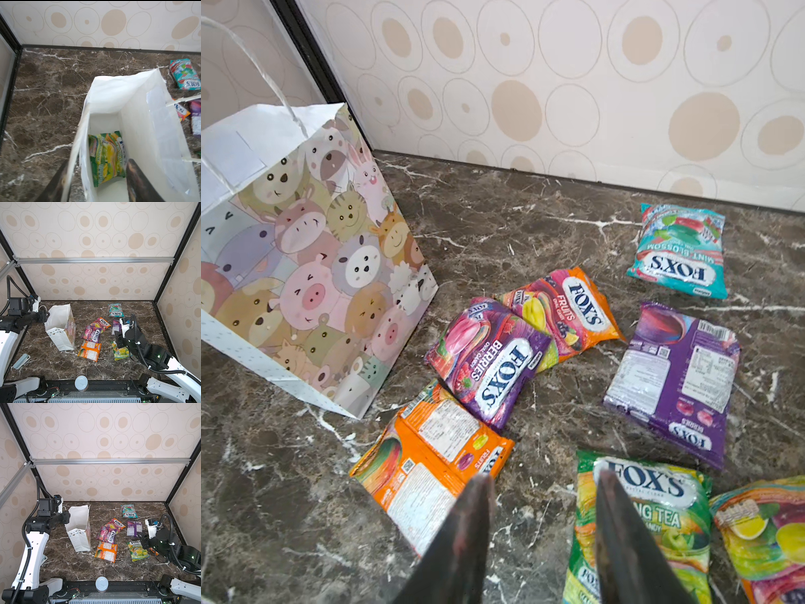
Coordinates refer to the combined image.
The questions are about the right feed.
> Is the yellow-red packet @ x=802, y=538 left or right of the robot hand?
right
> how much further does the gripper need to advance to be level with the yellow-red packet @ x=802, y=538
(Unit: centimeters) Round it. Number only.
11
> How far do you have to raise or lower the gripper, in its own frame, to point straight at the yellow-red packet @ x=802, y=538 (centimeters)? Round it.
21 down
